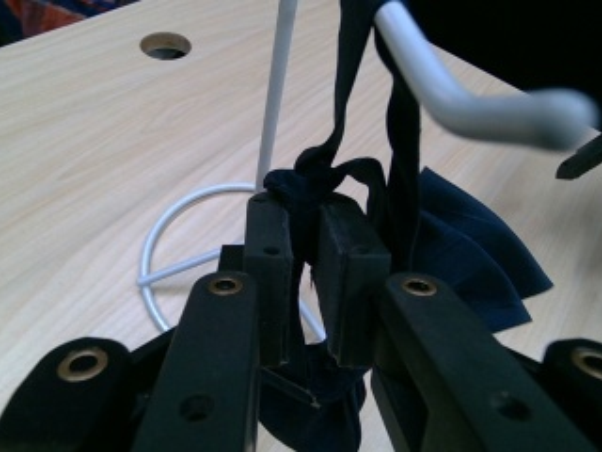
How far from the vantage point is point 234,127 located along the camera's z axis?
1.127 feet

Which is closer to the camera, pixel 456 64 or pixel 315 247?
pixel 315 247

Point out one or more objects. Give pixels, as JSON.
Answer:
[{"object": "bow tie", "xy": [315, 202]}]

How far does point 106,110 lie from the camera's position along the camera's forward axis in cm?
32.5

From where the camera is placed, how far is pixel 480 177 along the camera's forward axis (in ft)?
1.222

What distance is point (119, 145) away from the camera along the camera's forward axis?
0.998 ft

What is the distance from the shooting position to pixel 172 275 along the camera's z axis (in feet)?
0.814

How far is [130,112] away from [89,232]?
12.5cm

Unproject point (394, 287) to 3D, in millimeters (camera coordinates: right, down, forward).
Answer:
(17, 11, 77)

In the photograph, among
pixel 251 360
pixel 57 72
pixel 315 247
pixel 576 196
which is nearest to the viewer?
pixel 251 360

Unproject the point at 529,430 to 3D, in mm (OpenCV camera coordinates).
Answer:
(26, 24, 49)

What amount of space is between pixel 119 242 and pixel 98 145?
93 millimetres

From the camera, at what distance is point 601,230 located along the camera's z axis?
0.359 meters

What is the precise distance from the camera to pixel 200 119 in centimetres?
34.1

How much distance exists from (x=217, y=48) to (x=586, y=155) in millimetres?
334

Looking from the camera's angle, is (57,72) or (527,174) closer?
(57,72)

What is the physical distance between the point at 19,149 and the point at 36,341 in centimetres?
15.4

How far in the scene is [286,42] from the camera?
13.9 centimetres
